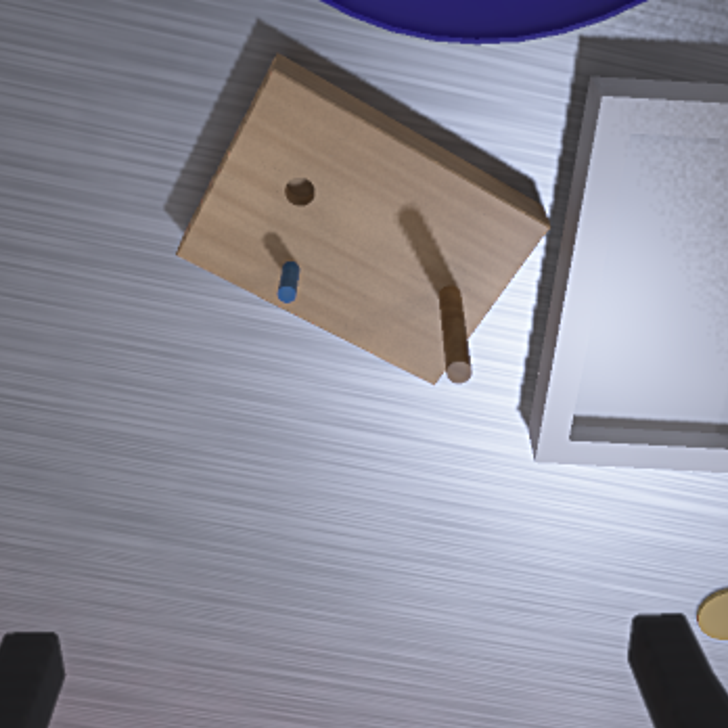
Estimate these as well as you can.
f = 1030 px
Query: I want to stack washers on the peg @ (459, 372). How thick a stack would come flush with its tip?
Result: 0.039 meters
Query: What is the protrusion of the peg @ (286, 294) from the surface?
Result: 0.015 meters
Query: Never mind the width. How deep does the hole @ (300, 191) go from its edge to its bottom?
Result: 0.006 meters
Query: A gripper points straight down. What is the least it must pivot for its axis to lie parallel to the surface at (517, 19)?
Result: 53°
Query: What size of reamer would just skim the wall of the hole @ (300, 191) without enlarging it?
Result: 0.008 meters
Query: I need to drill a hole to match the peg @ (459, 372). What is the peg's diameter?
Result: 0.006 meters
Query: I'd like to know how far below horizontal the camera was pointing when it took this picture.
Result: 59°
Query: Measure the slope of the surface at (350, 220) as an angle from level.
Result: 0°
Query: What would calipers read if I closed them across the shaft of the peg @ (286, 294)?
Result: 0.005 meters
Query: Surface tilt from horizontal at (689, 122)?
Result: 0°
